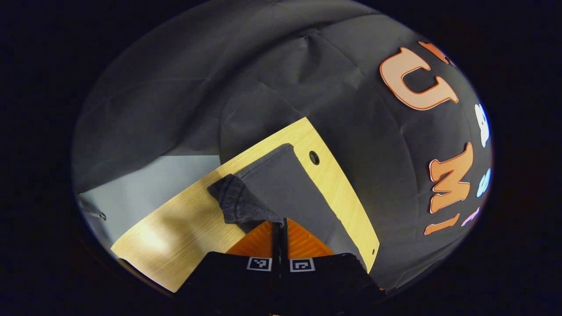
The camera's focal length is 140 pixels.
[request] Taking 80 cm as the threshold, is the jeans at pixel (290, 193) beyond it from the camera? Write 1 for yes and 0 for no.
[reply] 0
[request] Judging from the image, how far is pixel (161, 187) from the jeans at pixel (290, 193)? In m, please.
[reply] Estimated: 0.804 m.
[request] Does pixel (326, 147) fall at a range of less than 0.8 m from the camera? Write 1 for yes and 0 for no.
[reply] 1
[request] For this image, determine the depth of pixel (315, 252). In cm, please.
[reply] Close to 7.6 cm.
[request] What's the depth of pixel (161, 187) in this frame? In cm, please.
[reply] Estimated at 61.4 cm.
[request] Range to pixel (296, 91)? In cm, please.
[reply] Roughly 53.5 cm from the viewpoint.
